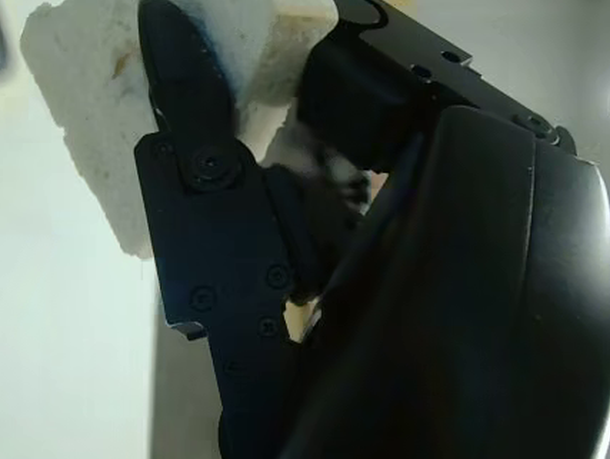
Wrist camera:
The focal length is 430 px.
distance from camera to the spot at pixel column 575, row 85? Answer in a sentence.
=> In camera coordinates, the spot at pixel column 575, row 85 has a depth of 4317 millimeters.
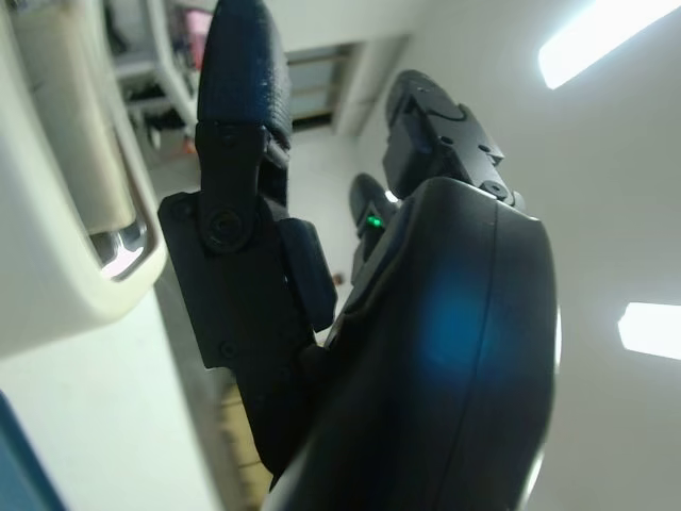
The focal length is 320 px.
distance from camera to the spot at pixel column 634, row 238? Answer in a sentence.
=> In camera coordinates, the spot at pixel column 634, row 238 has a depth of 1986 millimeters.
